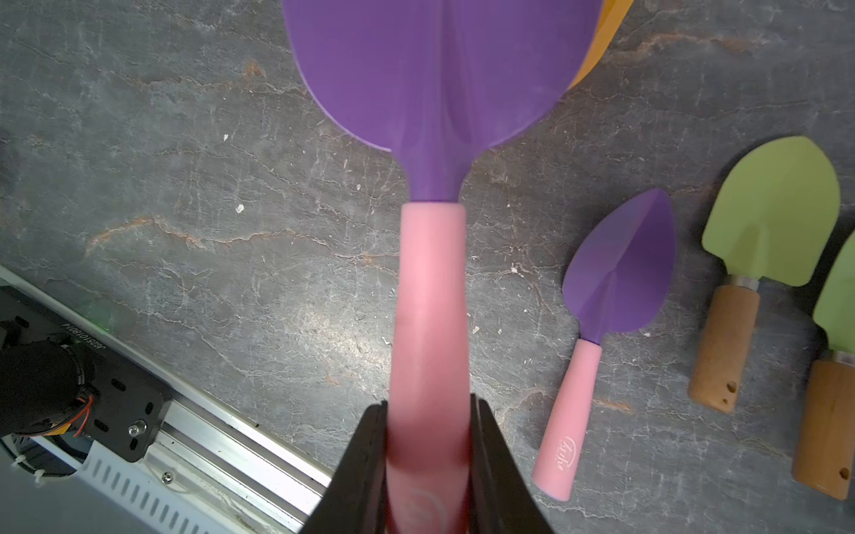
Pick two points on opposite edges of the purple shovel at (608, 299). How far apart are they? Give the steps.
Actual size ≈ 18.4 cm
Edges: (545, 432), (661, 189)
Size in pixels = √((661 − 545)² + (432 − 189)²) = 269 px
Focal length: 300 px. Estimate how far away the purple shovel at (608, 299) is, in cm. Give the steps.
Depth = focal length × actual size ÷ size in pixels = 300 × 18.4 ÷ 269 = 20.5 cm
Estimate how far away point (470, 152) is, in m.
0.081
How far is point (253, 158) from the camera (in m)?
0.260
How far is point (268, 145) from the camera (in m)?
0.258
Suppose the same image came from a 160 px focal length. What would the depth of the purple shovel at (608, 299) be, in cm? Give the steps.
Depth = focal length × actual size ÷ size in pixels = 160 × 18.4 ÷ 269 = 10.9 cm
